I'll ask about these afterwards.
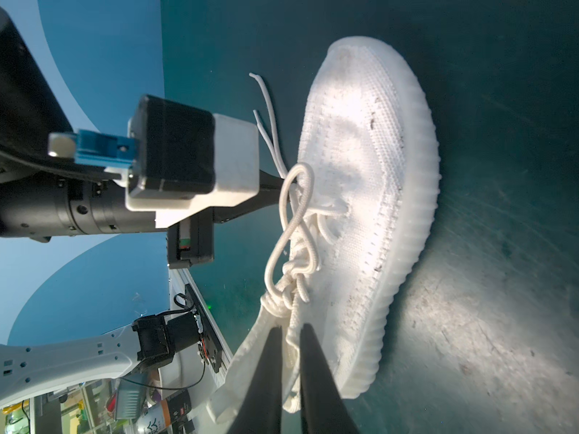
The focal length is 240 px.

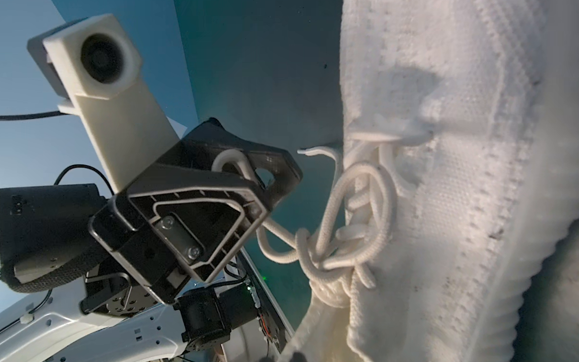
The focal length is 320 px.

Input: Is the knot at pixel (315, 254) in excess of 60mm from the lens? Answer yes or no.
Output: Yes
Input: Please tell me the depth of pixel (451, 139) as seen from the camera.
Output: Somewhere near 109mm.
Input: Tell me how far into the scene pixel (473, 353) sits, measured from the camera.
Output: Pixel (473, 353) sits about 129mm away.
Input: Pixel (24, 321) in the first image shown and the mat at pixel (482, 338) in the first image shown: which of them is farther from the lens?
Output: Pixel (24, 321) in the first image shown is the farther one.
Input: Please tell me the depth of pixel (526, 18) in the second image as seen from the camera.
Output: Maybe 86mm.
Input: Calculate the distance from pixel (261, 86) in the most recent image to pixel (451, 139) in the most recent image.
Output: It comes to 233mm.
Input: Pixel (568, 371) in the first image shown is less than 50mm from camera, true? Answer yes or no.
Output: No
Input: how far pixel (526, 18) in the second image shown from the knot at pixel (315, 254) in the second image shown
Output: Straight line: 97mm.
